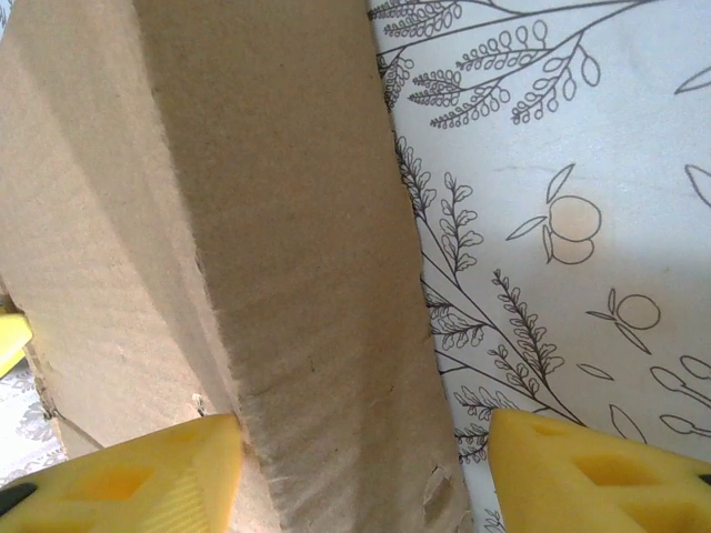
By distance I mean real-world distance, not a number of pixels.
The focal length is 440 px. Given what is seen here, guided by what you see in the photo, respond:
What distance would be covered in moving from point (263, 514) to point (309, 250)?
59 mm

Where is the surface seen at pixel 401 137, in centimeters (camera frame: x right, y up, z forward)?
(1.0, 3.0, 10.1)

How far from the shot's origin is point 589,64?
7.2 centimetres

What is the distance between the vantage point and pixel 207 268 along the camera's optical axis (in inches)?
2.89

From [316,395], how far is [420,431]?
0.035 metres

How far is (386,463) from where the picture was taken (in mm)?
106

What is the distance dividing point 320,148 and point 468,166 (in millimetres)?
32

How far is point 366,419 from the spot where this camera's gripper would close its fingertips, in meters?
0.007

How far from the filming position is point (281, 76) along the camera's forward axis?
79mm

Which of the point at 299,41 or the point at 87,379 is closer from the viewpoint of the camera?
the point at 299,41

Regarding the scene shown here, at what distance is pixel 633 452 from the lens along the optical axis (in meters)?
0.070

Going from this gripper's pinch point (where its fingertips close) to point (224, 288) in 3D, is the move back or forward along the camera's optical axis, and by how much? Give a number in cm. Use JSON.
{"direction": "back", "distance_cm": 1.8}

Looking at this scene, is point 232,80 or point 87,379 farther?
point 87,379

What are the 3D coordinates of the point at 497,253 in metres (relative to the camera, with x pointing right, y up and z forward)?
(0.030, 0.003, 0.094)

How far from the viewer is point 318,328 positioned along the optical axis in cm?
8.8

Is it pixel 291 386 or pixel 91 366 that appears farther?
pixel 91 366

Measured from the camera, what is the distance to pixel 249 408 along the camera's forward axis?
8.4 cm

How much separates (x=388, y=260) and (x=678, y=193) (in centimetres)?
5.5

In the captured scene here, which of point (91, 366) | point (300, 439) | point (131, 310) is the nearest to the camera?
point (300, 439)

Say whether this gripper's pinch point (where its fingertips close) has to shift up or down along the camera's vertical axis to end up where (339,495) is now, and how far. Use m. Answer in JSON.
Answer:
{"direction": "down", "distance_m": 0.017}

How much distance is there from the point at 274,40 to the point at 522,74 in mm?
46

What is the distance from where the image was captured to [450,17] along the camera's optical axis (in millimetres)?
85

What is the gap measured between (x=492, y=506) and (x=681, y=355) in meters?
0.067

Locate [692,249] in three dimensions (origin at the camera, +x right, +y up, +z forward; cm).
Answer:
(5.5, 0.3, 7.0)

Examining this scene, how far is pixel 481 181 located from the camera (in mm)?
91

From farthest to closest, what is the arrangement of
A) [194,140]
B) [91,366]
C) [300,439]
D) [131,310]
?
[91,366] > [131,310] > [300,439] > [194,140]

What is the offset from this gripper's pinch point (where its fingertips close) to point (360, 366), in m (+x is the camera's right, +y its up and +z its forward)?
(-0.001, 0.013, 0.004)
